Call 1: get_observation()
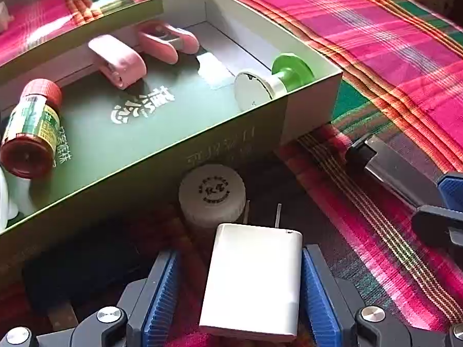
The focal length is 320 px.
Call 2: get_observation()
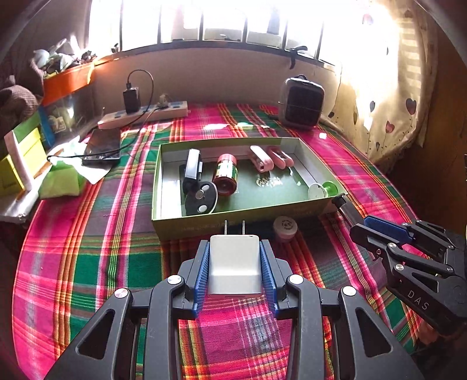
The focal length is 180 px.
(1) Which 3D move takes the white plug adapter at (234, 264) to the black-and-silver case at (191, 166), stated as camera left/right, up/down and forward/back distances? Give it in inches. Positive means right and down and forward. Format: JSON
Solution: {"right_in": -2.1, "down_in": -3.1, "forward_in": 4.9}
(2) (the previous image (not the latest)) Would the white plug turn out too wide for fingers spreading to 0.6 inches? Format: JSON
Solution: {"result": true}
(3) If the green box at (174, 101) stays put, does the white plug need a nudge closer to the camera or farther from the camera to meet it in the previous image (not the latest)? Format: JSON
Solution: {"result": "farther"}
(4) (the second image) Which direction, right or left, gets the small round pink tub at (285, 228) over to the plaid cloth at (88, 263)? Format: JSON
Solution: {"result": "left"}
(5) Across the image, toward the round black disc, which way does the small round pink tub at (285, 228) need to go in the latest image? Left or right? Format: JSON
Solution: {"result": "left"}
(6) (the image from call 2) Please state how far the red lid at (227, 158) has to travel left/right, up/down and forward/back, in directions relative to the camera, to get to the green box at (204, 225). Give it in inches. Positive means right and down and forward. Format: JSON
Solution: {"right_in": -0.8, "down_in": 3.1, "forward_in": -2.6}
